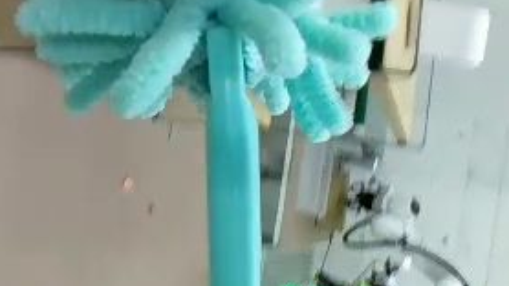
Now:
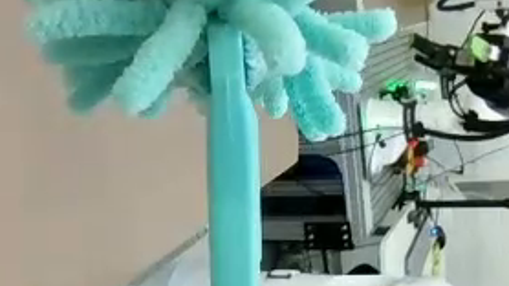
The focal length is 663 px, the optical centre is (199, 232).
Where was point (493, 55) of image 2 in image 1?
out of view
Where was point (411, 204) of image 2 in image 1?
out of view
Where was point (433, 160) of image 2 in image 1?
out of view
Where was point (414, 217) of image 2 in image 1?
out of view
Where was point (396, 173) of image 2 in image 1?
out of view
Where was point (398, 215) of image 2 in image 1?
out of view
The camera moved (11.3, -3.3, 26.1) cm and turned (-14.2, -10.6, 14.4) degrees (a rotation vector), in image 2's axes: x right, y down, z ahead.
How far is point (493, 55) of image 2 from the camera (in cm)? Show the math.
In image 1: out of view, so can't triangulate
Depth by eye ≈ 73.5 cm
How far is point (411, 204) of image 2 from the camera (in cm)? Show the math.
In image 1: out of view, so can't triangulate
Depth by eye ≈ 231.1 cm
